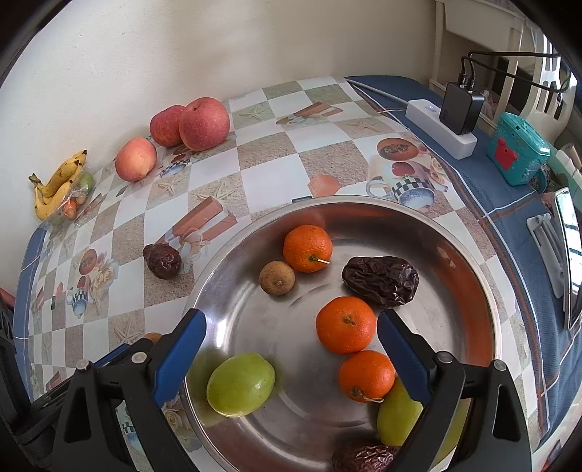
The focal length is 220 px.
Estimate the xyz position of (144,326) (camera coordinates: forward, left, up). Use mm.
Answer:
(175, 142, -75)

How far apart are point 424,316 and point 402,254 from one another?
53mm

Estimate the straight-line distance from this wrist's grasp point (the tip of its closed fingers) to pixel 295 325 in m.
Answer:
0.037

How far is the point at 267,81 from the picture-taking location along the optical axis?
1.123 feet

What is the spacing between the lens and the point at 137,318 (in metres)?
0.180

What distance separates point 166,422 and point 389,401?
12.4 centimetres

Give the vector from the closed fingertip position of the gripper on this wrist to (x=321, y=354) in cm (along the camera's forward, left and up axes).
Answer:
(1.8, -2.2, -3.9)

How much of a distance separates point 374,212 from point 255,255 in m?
0.098

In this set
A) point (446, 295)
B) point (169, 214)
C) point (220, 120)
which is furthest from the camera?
point (220, 120)

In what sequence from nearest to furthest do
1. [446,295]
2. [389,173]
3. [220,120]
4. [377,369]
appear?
[377,369] → [446,295] → [389,173] → [220,120]

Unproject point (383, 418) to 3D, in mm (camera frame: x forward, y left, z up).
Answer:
(102, -60, -107)

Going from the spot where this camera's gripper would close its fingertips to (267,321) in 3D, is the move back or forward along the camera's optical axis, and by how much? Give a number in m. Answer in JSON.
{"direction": "forward", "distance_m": 0.035}

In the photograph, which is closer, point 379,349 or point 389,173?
point 379,349

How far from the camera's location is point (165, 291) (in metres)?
0.189

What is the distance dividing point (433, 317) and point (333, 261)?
0.309 ft

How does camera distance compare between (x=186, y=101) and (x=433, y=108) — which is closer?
(x=433, y=108)

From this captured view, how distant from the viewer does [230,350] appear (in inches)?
6.07

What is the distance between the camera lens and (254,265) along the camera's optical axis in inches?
6.78

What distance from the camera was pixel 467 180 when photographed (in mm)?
182

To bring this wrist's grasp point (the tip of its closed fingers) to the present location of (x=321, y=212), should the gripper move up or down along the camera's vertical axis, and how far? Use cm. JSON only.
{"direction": "up", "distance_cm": 6.5}

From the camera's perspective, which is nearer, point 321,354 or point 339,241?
point 321,354

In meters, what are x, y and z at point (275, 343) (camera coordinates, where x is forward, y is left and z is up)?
(0.156, 0.011, -0.070)

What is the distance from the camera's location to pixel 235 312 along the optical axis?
0.166 meters

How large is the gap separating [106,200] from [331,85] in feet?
1.450

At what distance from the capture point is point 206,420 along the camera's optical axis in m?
0.109

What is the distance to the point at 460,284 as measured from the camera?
13.2cm

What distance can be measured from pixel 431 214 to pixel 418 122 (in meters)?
0.173
